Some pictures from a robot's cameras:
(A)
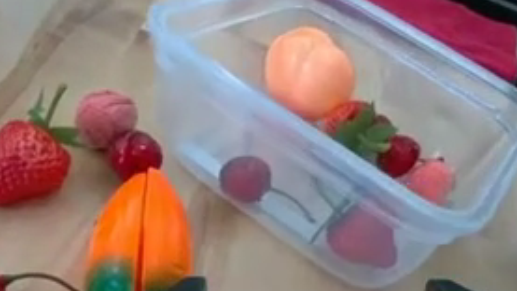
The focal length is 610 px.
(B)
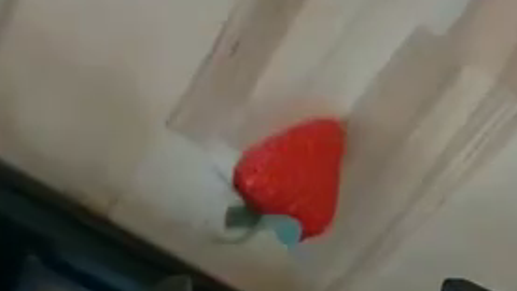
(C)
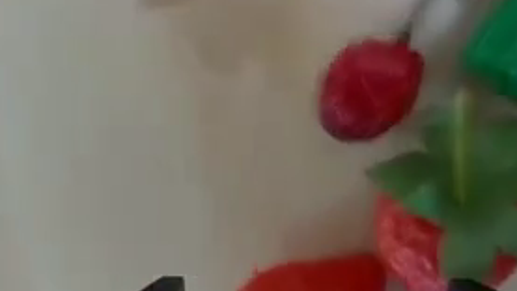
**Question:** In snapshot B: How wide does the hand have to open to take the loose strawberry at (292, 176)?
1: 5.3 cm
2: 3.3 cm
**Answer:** 2

